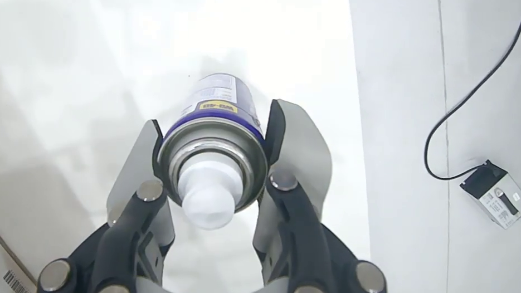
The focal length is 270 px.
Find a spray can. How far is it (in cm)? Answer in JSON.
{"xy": [211, 156], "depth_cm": 8.9}
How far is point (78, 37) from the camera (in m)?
0.180
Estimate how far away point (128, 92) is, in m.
0.194
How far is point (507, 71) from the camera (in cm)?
77.0
